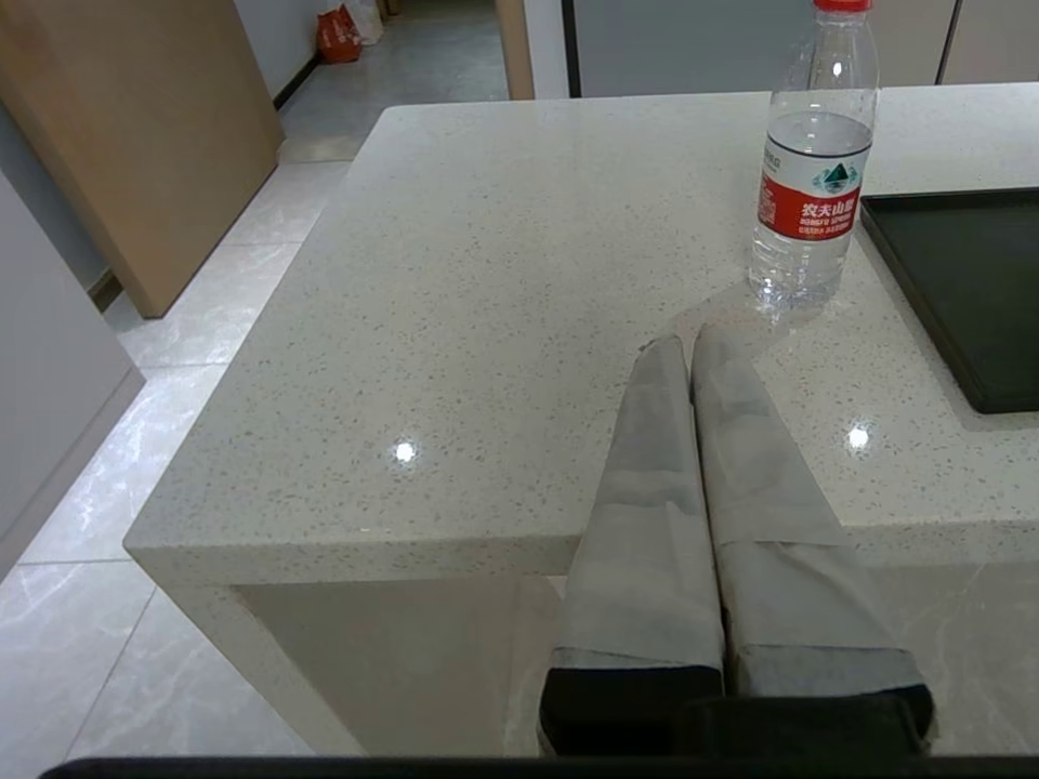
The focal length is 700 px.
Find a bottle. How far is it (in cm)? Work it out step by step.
Location: (822, 115)
Endpoints: (765, 145), (866, 160)
Size in the image = √((866 - 765)² + (160 - 145)²) = 102 px
Physical size ≈ 6.0 cm
Depth = focal length · physical size / size in the image = 700 · 6.0 / 102 = 41.2 cm
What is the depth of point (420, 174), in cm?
67.1
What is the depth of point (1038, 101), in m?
0.733
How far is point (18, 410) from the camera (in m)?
1.524
